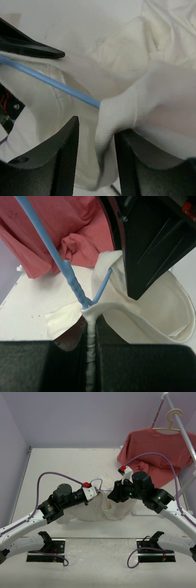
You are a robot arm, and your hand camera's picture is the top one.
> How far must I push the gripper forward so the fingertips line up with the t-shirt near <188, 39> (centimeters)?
19.4 cm.
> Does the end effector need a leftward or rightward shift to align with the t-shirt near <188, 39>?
Right.
